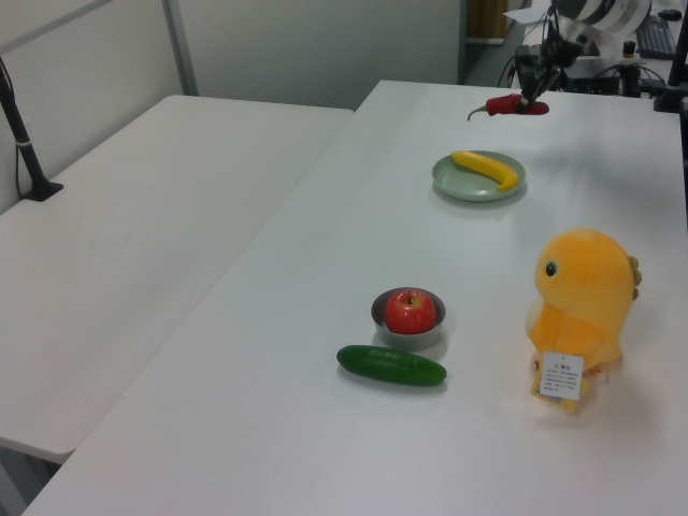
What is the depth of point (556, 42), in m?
1.316
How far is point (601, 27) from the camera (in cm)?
120.2
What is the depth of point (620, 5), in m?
1.158
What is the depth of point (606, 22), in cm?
118.2
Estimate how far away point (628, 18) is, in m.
1.175
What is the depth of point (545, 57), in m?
1.339
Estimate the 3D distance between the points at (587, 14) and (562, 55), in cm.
15.4
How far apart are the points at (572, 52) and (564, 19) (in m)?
0.066
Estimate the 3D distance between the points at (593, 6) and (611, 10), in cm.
3.4
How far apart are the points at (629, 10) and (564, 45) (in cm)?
16.0
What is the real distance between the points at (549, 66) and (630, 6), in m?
0.204
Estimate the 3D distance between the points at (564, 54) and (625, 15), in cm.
16.1
